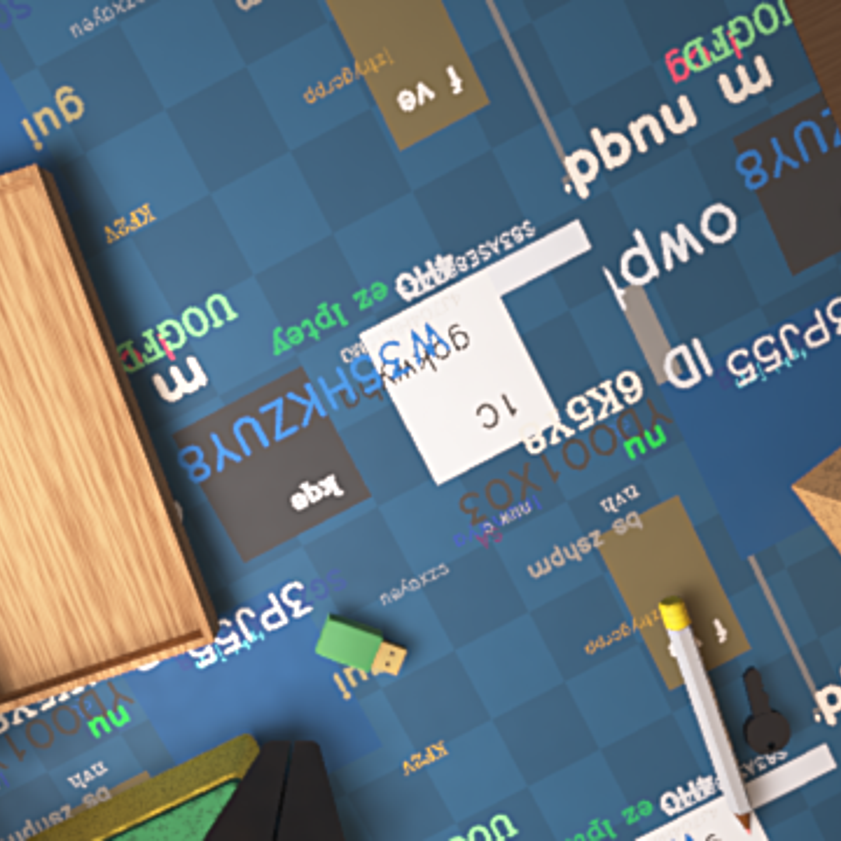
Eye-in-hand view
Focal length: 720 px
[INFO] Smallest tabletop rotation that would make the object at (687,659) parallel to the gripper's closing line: 67 degrees
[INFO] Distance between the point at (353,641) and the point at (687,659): 14.5 centimeters
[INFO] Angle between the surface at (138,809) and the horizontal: 90 degrees
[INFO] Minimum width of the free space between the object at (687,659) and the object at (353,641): 11.2 centimeters
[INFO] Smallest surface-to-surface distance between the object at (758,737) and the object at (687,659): 0.8 centimeters
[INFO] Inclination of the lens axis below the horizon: 81 degrees
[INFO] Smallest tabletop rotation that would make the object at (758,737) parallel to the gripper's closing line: 72 degrees
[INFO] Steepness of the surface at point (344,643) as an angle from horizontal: 0 degrees
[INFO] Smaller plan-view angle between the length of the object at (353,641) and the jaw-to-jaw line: 20 degrees
